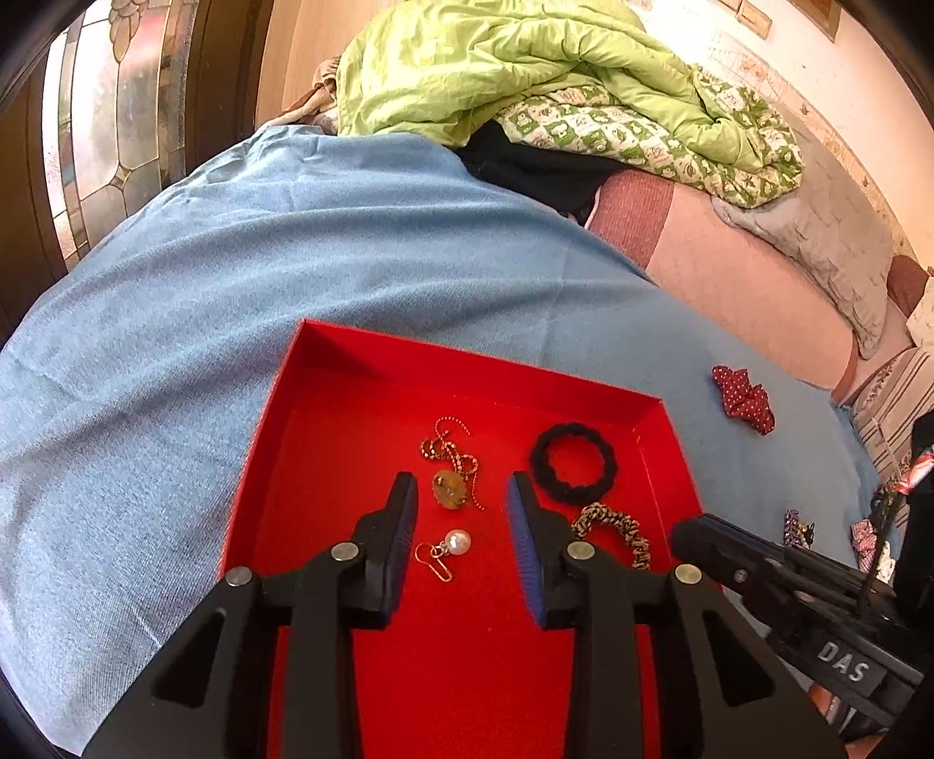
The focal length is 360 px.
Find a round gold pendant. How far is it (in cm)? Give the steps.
Position in the image: (449, 488)
Edge pixels: (449, 470), (449, 509)
Size in the image = 509 - 470 = 39 px
Real size ≈ 1.9 cm
Depth = focal length * real size / size in the image = 360 * 1.9 / 39 = 17.5 cm
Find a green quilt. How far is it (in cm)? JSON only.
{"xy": [442, 88], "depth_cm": 36.5}
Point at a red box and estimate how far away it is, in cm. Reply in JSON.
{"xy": [462, 678], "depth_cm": 11.4}
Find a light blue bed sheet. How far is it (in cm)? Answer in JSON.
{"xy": [387, 219], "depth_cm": 31.1}
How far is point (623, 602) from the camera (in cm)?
5.7
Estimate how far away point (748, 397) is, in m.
0.303
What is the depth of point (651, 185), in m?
0.448
